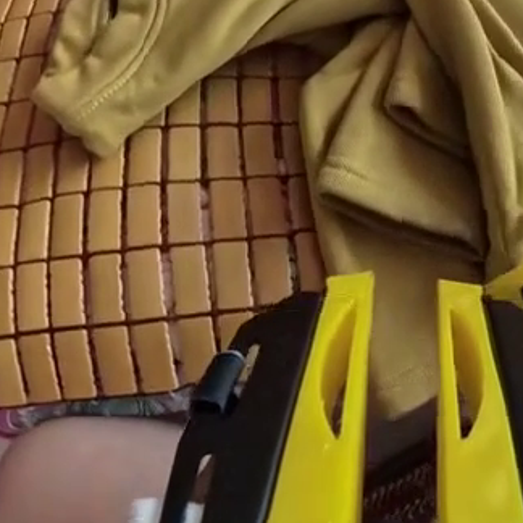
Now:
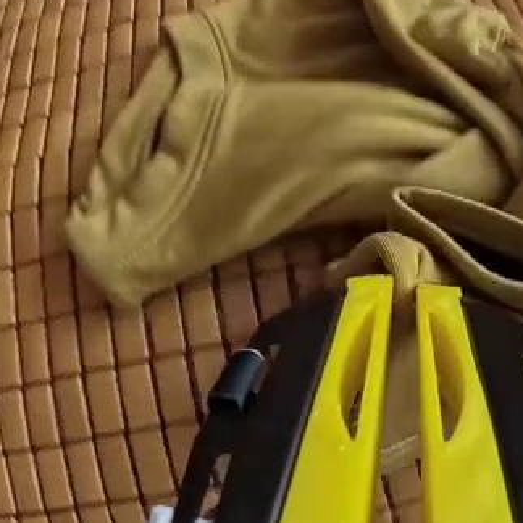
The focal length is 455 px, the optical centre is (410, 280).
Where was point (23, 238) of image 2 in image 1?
[33, 47]
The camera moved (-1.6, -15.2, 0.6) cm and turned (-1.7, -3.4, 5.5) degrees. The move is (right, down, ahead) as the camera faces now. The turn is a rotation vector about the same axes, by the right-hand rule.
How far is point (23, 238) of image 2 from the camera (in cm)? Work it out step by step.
In image 1: (33, 47)
Lens distortion: too large to triangulate
Estimated depth ≈ 29.1 cm
